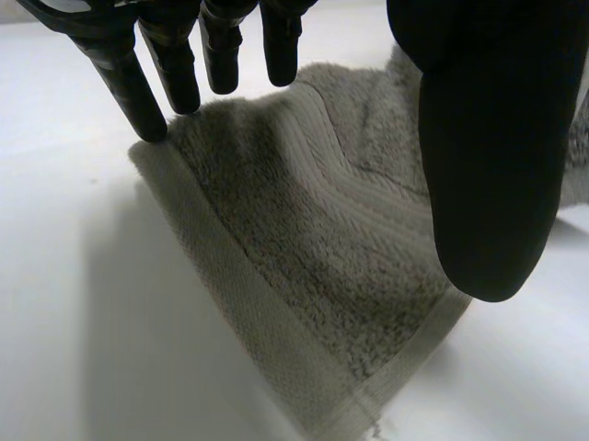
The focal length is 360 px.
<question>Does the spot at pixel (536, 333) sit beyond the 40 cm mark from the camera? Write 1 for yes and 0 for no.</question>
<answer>0</answer>
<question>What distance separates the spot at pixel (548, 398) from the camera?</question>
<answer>22 cm</answer>
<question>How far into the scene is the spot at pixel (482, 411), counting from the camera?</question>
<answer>21 cm</answer>
